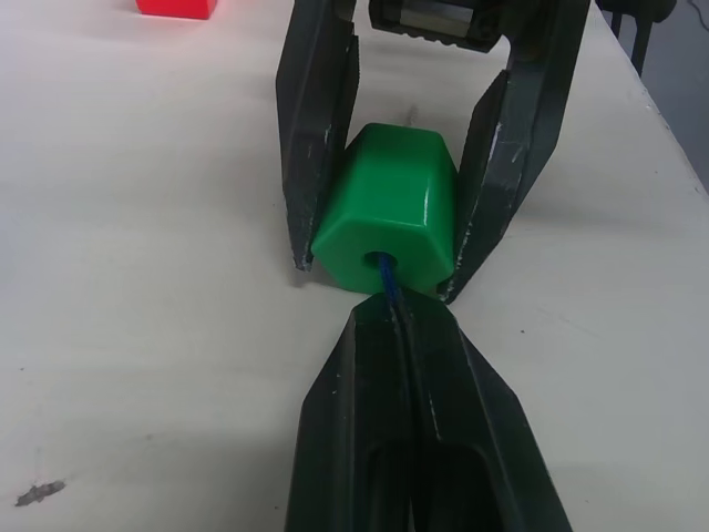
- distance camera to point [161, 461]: 8.1 centimetres.
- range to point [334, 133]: 9.1 centimetres.
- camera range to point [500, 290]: 10.9 centimetres.
